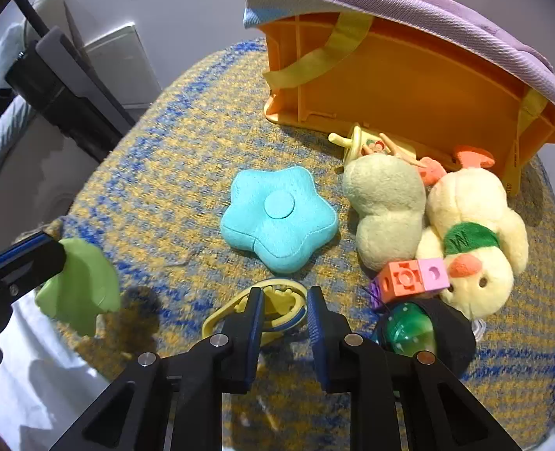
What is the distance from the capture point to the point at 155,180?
0.199 m

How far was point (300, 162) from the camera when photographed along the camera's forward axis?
19.9 centimetres

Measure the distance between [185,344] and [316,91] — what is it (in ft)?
0.712

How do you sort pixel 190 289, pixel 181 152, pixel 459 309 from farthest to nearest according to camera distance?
1. pixel 181 152
2. pixel 190 289
3. pixel 459 309

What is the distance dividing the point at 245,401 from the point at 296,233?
4.65 inches

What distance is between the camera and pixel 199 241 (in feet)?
0.567

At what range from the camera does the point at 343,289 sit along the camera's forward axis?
0.155 m

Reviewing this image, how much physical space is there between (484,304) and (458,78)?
162mm

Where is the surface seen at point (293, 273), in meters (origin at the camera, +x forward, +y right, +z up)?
(0.161, 0.011, -0.033)

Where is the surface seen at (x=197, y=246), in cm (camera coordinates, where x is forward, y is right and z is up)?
(17.1, -5.9, -1.5)

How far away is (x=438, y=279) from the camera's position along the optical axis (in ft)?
0.386

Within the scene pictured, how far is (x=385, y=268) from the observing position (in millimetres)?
131

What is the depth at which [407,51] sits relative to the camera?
11.3 cm

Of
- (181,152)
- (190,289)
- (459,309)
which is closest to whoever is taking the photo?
(459,309)

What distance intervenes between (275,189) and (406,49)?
0.140 metres

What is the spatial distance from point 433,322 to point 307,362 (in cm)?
8.1

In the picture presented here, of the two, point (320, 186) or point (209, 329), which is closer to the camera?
point (209, 329)

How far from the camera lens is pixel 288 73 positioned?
15.6 centimetres

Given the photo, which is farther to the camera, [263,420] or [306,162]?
[306,162]

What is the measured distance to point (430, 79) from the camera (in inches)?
4.96

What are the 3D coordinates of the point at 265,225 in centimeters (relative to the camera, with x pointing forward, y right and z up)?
(15.9, -0.8, 0.0)

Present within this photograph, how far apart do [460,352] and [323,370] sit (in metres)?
0.084

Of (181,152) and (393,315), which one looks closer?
(393,315)
